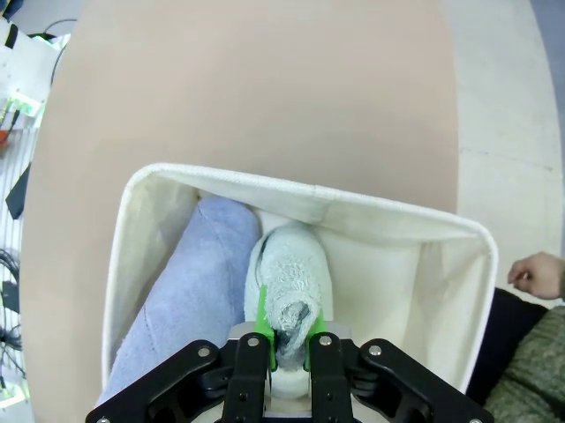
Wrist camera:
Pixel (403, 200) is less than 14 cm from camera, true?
no
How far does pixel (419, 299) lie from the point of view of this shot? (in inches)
Somewhere near 11.7 in.
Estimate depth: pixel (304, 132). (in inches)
Depth: 13.9 in.
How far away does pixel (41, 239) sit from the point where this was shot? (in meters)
0.375 m.
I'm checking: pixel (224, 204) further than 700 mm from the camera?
no
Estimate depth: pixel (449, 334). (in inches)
Depth: 9.0 in.
